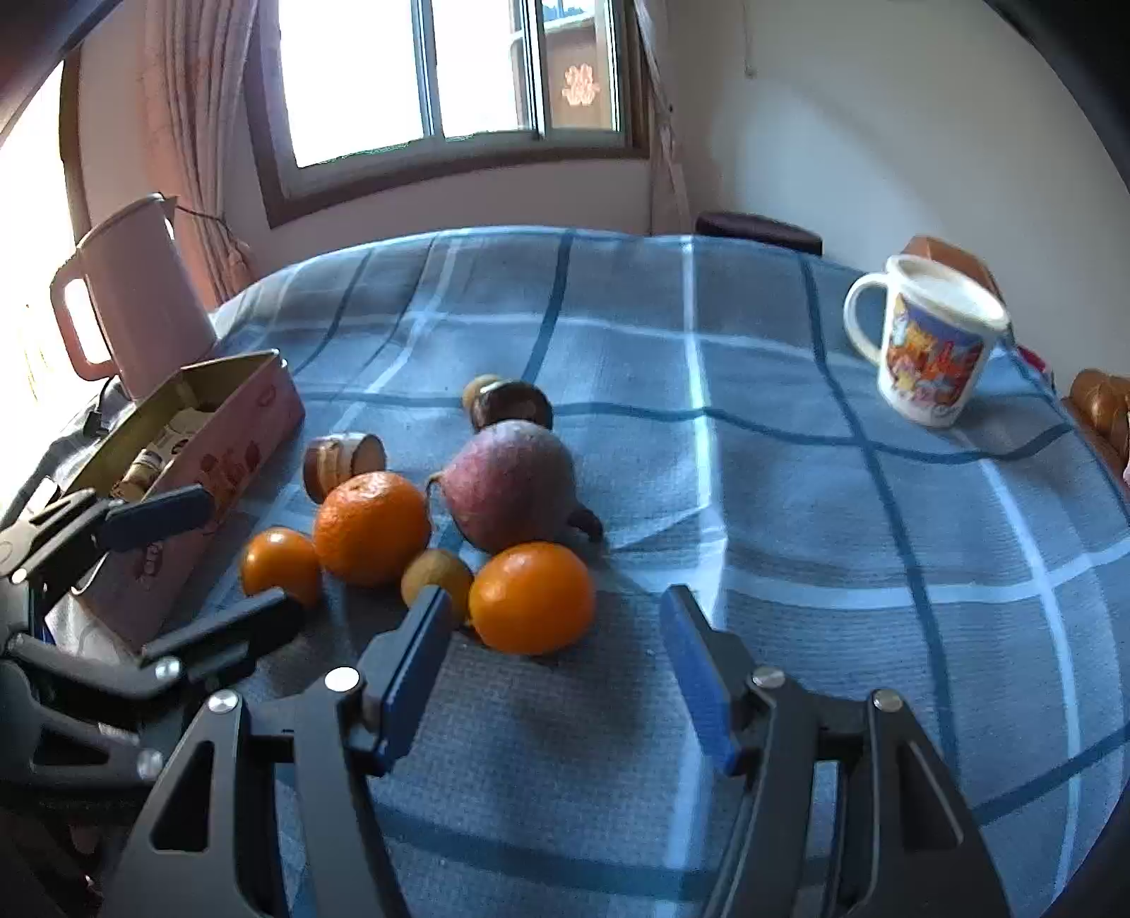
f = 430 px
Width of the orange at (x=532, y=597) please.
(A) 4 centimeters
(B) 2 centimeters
A
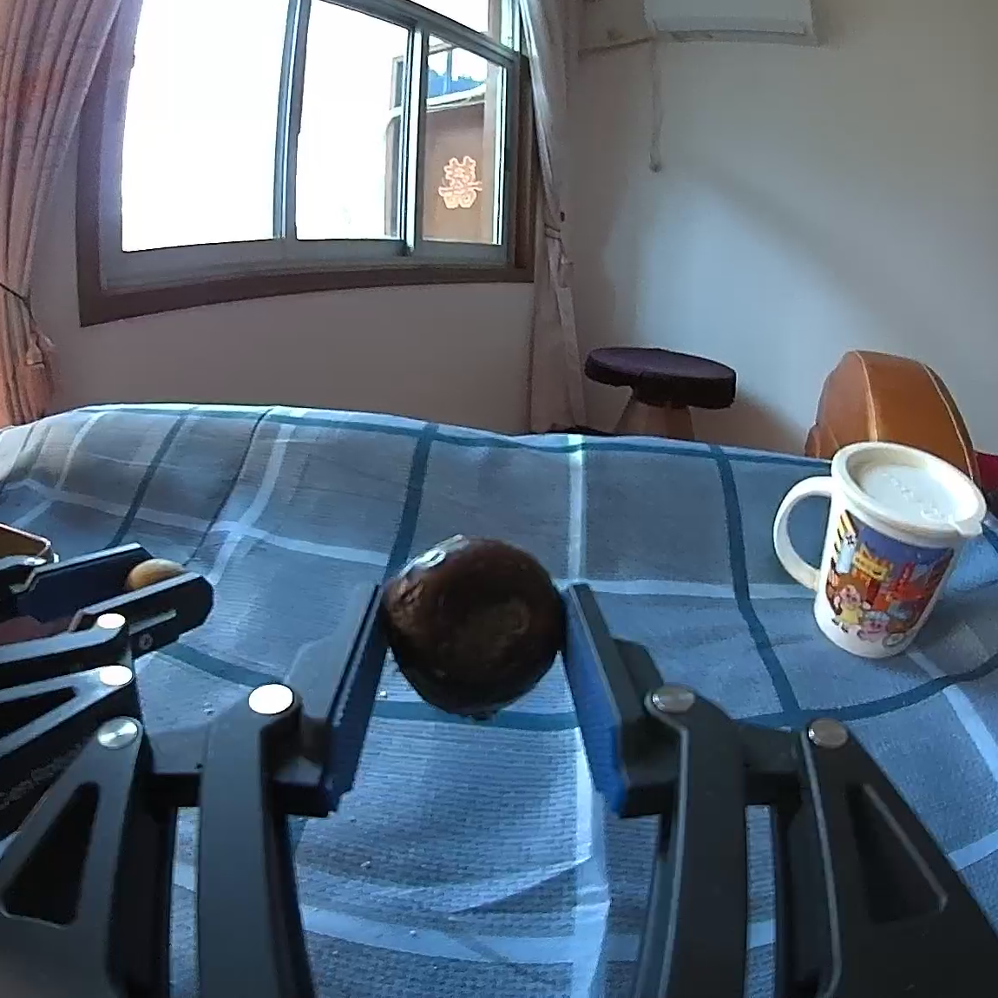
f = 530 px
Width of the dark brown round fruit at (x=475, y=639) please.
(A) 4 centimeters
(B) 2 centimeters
A
